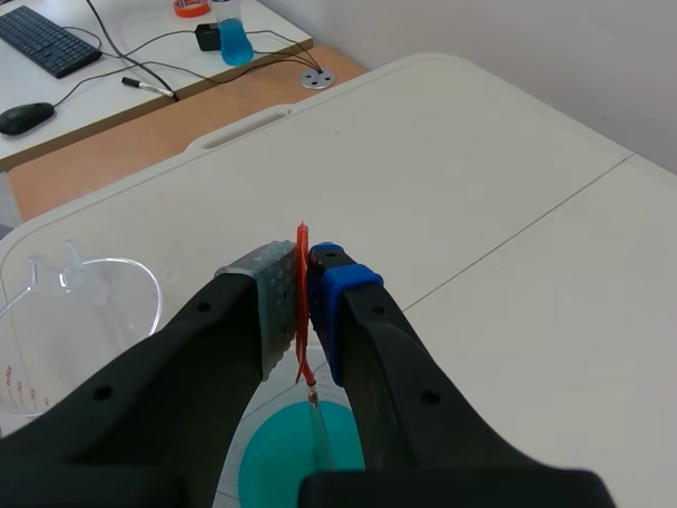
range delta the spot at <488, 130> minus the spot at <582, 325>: 12.9 centimeters
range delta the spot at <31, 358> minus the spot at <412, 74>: -18.4 centimeters
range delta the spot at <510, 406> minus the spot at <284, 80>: -62.5 centimeters
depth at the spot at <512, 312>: 31.6 centimeters
